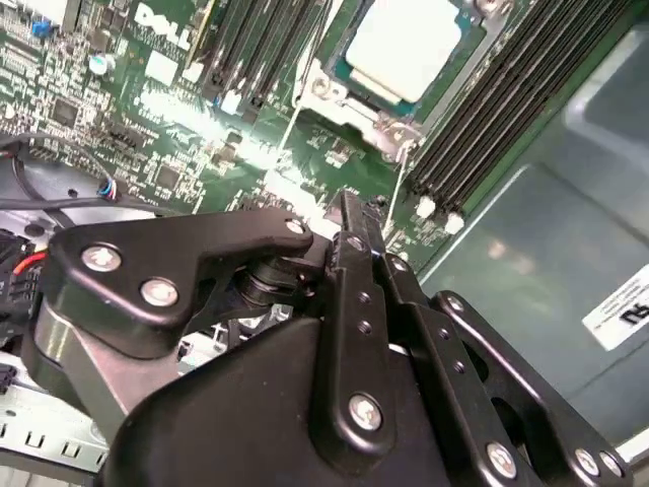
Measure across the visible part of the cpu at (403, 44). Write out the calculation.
Real size: about 4.4 cm
Edges: (362, 20), (443, 67)
Size in the image = sqrt((443 - 362)^2 + (67 - 20)^2) = 94 px
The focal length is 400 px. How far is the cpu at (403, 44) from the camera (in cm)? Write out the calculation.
Distance from the camera = focal length * real size / size in the image = 400 * 4.4 / 94 = 18.7 cm
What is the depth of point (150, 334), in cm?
6.4
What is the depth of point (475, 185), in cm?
22.6
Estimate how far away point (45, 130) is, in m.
0.210
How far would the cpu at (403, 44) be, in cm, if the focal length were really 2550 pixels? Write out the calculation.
Distance from the camera = focal length * real size / size in the image = 2550 * 4.4 / 94 = 119.4 cm
